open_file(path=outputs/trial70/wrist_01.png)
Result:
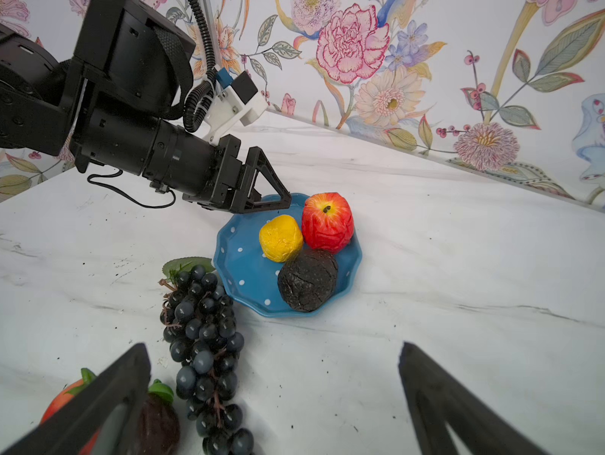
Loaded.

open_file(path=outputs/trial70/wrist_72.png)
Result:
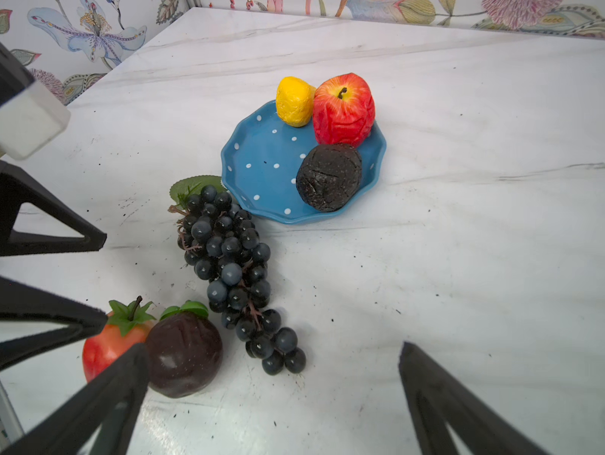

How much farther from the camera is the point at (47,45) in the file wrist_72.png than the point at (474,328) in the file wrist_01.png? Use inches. 5.7 inches
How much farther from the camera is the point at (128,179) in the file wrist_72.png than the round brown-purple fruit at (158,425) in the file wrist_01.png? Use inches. 6.0 inches
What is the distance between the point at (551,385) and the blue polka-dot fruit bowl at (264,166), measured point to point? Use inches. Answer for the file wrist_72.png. 12.1 inches
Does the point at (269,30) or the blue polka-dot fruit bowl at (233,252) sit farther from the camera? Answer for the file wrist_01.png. The point at (269,30)
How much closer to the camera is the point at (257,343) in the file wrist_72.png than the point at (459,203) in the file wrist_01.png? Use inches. 9.1 inches
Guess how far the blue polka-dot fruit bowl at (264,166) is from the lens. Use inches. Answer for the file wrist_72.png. 12.5 inches
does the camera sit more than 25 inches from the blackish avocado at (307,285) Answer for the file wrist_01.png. No
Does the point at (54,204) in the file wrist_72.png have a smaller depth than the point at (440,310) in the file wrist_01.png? Yes
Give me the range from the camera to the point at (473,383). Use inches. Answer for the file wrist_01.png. 10.6 inches
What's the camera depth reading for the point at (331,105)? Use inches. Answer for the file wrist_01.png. 24.2 inches
